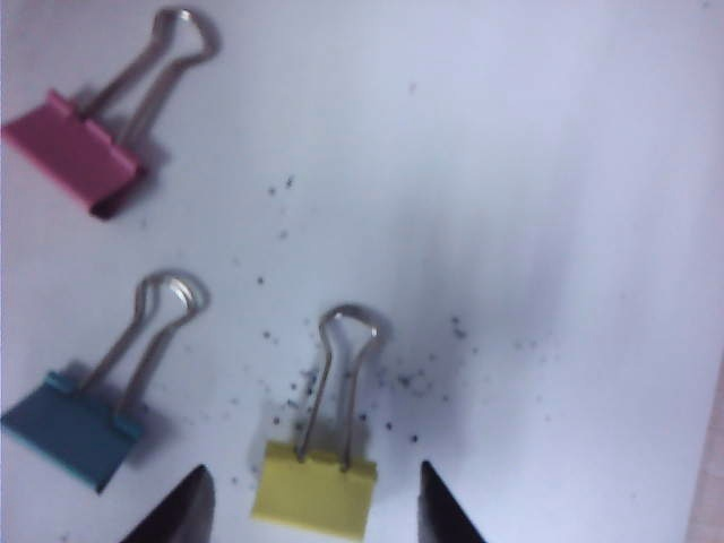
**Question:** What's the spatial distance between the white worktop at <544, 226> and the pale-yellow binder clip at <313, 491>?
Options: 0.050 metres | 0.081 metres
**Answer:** 0.081 metres

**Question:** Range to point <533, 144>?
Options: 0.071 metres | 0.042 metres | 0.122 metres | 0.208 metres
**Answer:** 0.122 metres

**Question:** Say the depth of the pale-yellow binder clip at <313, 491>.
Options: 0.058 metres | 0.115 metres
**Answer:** 0.115 metres

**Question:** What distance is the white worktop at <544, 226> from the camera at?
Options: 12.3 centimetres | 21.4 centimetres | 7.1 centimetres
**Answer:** 12.3 centimetres

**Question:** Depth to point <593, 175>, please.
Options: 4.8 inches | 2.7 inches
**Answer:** 4.8 inches

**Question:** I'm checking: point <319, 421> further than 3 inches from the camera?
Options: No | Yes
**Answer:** Yes

